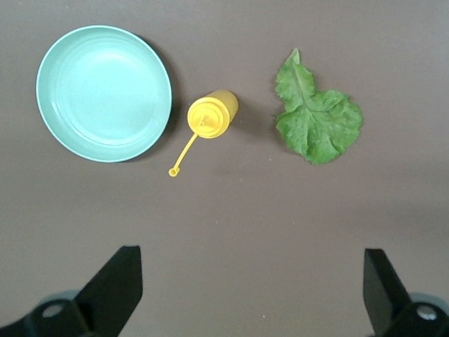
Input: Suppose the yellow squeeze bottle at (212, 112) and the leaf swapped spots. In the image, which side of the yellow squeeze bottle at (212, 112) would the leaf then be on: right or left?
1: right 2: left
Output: 2
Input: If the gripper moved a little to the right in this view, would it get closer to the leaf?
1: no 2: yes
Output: 2
